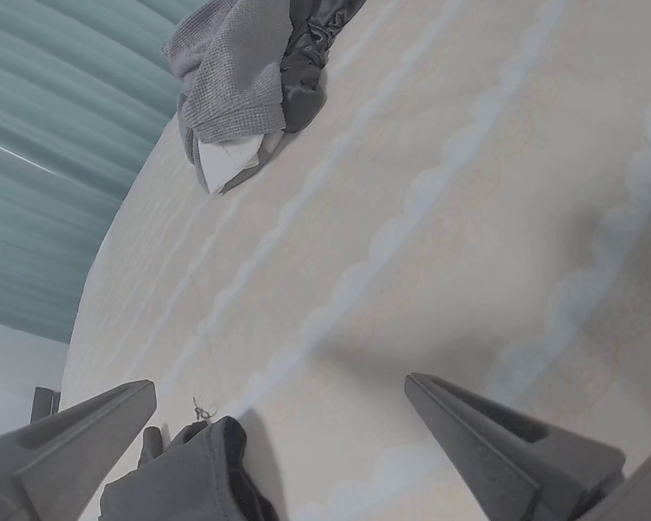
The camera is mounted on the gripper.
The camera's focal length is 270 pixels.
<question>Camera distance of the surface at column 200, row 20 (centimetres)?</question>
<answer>Approximately 19.7 centimetres</answer>
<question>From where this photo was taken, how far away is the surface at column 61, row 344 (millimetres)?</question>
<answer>Approximately 1706 millimetres</answer>
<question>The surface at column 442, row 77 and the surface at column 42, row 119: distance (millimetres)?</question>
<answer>Approximately 1721 millimetres</answer>
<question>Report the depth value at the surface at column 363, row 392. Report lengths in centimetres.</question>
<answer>Approximately 11.5 centimetres</answer>
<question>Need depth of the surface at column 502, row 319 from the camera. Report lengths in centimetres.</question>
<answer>Approximately 9.2 centimetres</answer>
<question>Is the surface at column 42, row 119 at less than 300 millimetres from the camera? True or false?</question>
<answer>False</answer>
